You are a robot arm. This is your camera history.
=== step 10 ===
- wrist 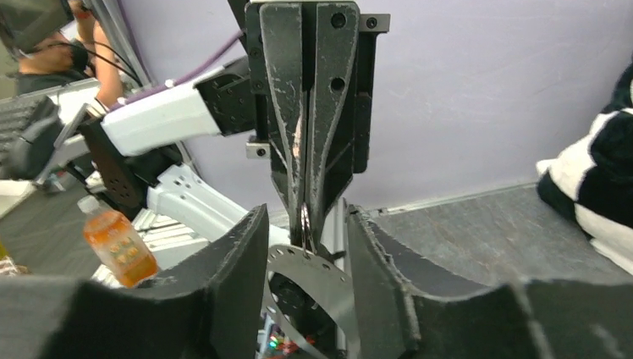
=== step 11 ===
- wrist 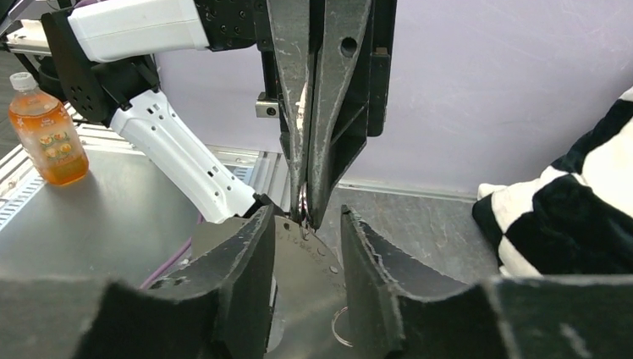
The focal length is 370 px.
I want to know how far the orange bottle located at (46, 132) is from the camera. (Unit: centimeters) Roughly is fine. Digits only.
60
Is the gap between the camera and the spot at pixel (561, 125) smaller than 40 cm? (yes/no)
No
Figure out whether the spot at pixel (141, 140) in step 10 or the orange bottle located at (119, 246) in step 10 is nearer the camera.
spot at pixel (141, 140) in step 10
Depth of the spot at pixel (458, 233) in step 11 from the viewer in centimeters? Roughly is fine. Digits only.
68
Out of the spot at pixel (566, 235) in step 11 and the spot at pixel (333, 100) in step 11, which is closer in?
spot at pixel (333, 100) in step 11
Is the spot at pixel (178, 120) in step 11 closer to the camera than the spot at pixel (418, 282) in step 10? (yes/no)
No
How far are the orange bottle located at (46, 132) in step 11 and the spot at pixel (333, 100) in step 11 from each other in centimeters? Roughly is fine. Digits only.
63
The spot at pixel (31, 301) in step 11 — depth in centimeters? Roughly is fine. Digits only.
3
